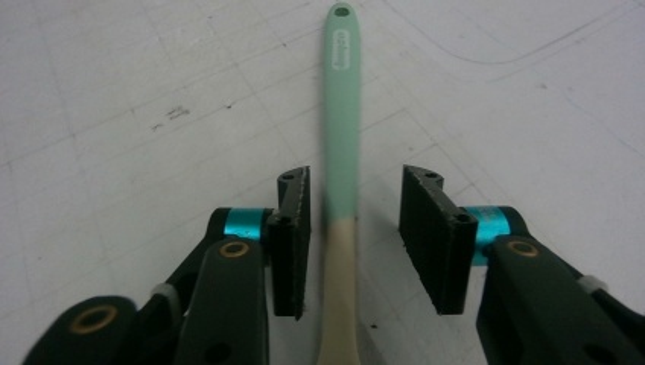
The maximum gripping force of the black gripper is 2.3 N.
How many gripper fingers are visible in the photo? Two gripper fingers.
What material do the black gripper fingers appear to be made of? The black gripper fingers appear to be made of plastic.
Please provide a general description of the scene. The photo shows a long utensil with a green and beige handle lying on a whitish surface marked with faint lines and scuffs. Two black gripper fingers with shiny blue parts are positioned on either side of the handle.
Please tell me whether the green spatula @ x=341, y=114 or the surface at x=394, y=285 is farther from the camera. The green spatula @ x=341, y=114
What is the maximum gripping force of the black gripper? The maximum gripping force of the black gripper is 2.3 N.
